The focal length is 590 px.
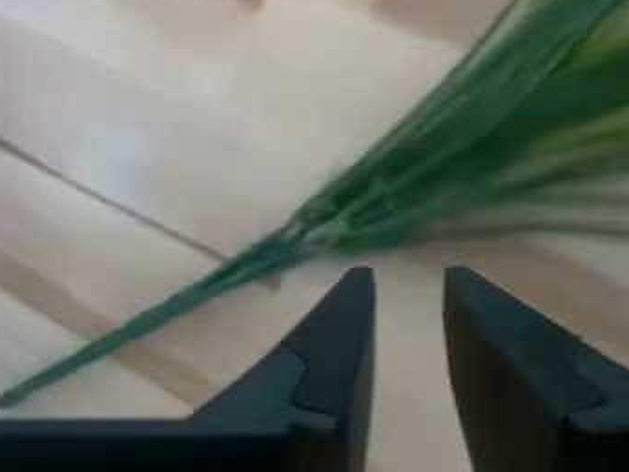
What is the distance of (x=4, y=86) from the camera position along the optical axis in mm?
222

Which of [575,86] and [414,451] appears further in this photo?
[414,451]

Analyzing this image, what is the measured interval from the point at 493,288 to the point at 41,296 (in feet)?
0.56

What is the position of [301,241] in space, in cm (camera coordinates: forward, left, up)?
(18.1, 0.3, -0.1)

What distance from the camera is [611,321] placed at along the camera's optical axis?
15.2 centimetres

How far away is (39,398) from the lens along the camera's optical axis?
21.1 centimetres

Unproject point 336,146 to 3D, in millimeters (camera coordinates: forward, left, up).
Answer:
(179, -7, 27)

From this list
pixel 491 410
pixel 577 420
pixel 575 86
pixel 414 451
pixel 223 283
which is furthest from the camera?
pixel 223 283

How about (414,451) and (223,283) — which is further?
(223,283)

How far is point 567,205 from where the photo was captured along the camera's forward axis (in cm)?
15.6

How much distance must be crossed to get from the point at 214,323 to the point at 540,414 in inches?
5.39

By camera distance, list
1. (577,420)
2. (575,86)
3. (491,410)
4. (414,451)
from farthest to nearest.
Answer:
1. (414,451)
2. (575,86)
3. (491,410)
4. (577,420)

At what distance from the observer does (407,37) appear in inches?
6.81

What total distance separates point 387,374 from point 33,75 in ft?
0.54

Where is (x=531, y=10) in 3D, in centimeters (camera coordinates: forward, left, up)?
(16.1, -6.3, 6.5)

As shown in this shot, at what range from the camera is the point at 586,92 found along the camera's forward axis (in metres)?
0.15

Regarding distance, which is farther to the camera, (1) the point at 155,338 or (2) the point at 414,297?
(1) the point at 155,338

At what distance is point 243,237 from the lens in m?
0.19

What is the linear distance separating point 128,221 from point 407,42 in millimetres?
108

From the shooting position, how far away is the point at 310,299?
7.10 inches

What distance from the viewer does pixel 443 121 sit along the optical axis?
0.16 m

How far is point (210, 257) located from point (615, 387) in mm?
145

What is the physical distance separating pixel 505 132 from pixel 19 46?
0.583 feet
